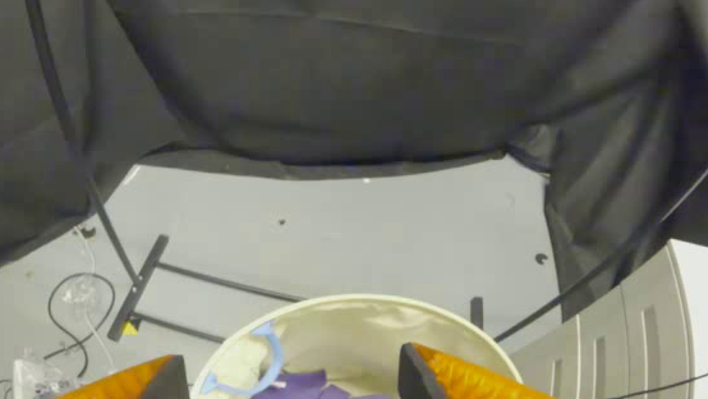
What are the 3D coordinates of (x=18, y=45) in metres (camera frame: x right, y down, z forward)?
(-0.724, -0.369, 0.603)

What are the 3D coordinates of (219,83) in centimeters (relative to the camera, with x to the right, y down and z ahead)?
(-35.9, -35.3, 101.3)

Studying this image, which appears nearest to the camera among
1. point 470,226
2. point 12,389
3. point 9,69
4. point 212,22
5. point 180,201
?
point 12,389

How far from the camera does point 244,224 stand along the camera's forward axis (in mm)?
1007

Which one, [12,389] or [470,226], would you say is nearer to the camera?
[12,389]

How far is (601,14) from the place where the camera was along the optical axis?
3.100 feet

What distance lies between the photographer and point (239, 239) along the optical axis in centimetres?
96.7

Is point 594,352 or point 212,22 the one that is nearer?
point 594,352

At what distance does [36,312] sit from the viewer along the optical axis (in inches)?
25.54

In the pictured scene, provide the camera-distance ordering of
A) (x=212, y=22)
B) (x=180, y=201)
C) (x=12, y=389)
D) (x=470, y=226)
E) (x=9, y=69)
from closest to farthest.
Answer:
1. (x=12, y=389)
2. (x=9, y=69)
3. (x=212, y=22)
4. (x=180, y=201)
5. (x=470, y=226)

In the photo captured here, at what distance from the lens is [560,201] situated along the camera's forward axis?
4.177 ft

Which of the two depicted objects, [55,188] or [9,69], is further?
[55,188]

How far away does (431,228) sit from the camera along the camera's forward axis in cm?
113.7

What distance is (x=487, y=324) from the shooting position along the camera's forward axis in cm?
94.2

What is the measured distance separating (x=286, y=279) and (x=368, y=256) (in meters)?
0.222

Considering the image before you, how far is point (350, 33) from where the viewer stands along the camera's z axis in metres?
0.950

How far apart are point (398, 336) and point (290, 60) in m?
0.817

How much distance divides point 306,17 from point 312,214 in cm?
58.1

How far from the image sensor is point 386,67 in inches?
40.47

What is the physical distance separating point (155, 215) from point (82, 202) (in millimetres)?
214

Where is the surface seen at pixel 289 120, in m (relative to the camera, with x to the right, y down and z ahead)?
(-0.179, -0.251, 1.116)

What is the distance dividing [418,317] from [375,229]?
0.642 meters

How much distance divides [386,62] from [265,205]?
541 mm
